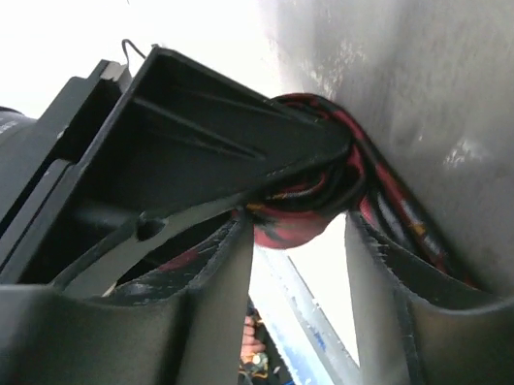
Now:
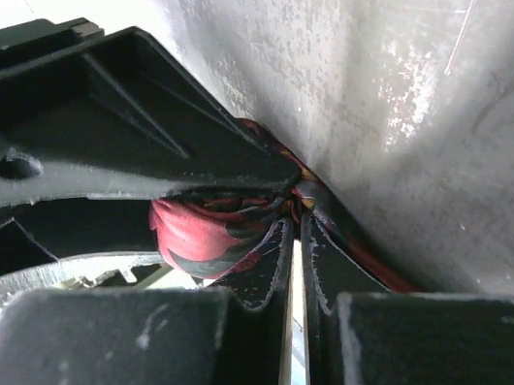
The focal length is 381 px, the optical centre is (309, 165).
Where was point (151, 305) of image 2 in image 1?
on the gripper
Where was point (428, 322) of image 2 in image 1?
on the gripper
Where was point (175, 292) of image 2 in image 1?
on the gripper
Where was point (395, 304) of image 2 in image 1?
on the gripper
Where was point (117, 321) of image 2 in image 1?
on the gripper
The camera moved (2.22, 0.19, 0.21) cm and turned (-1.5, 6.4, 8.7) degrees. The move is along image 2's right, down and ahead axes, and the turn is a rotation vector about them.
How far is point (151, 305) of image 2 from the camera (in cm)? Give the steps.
Same point in image 1: it moves with the camera, so can't triangulate
Depth by eye ≈ 3.3 cm
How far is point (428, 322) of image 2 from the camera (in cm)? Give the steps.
Same point in image 1: it moves with the camera, so can't triangulate
Depth by eye ≈ 3.3 cm
